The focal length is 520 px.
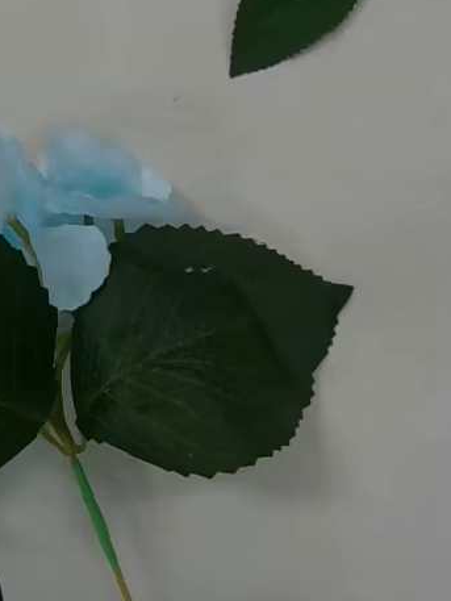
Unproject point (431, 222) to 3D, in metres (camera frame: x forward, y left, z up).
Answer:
(0.193, -0.076, 0.029)

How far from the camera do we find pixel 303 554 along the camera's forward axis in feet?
0.605

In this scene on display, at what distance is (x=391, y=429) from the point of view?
0.607 ft

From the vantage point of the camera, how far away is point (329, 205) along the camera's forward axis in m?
0.203

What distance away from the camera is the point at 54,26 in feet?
0.796

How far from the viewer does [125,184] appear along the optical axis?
18.2cm

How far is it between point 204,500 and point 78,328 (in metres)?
0.084

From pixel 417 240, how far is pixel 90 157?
12.1 centimetres

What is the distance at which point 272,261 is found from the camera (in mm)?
194

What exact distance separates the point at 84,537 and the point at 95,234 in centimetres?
12.2

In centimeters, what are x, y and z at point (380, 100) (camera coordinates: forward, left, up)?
(20.5, -6.0, 7.7)

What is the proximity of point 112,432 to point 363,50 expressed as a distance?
17.3cm

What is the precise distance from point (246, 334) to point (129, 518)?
3.61 inches

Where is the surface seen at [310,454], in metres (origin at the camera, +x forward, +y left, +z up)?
(0.190, -0.032, -0.057)

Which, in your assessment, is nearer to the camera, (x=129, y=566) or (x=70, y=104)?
(x=129, y=566)

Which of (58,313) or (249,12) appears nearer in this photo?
(58,313)

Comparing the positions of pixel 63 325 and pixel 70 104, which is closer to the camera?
pixel 63 325

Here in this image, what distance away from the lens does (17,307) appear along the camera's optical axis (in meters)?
0.156

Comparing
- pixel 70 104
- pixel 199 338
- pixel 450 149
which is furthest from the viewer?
pixel 70 104

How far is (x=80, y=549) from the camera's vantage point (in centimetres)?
20.2

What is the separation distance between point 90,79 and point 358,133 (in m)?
0.121

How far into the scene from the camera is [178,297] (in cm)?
17.0

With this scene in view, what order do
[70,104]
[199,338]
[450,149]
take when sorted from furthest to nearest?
[70,104]
[450,149]
[199,338]
